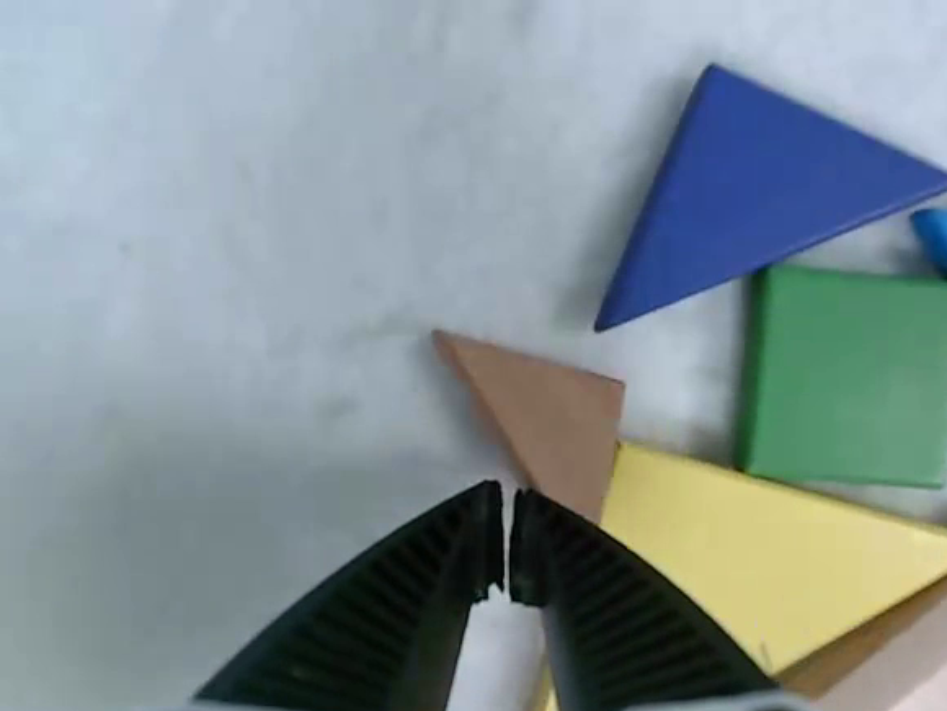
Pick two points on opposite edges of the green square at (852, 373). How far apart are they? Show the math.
Physical size ≈ 4.0 cm
Edge pixels: (842, 480), (863, 275)
Apparent size = √((863 - 842)² + (480 - 275)²) = 206 px
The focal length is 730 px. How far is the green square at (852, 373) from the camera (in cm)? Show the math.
Distance from the camera = focal length × physical size / apparent size = 730 × 4.0 / 206 = 14.2 cm
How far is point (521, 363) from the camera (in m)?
0.142
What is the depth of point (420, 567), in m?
0.105
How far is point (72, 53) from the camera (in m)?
0.137
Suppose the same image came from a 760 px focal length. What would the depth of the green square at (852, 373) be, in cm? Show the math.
Distance from the camera = focal length × physical size / apparent size = 760 × 4.0 / 206 = 14.8 cm
